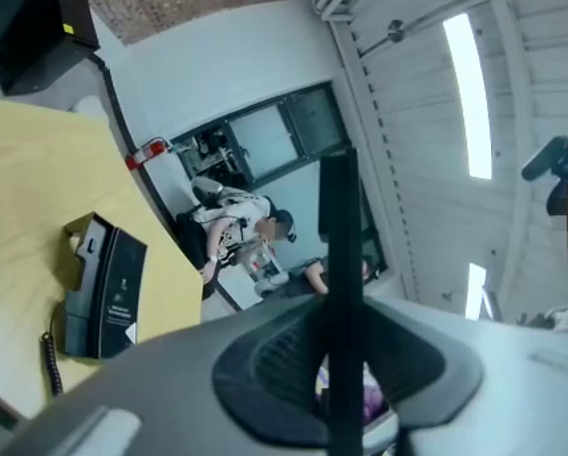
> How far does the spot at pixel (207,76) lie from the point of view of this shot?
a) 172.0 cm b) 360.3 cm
a
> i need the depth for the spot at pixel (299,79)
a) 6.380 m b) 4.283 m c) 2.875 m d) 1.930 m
d
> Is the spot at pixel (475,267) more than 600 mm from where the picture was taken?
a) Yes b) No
a
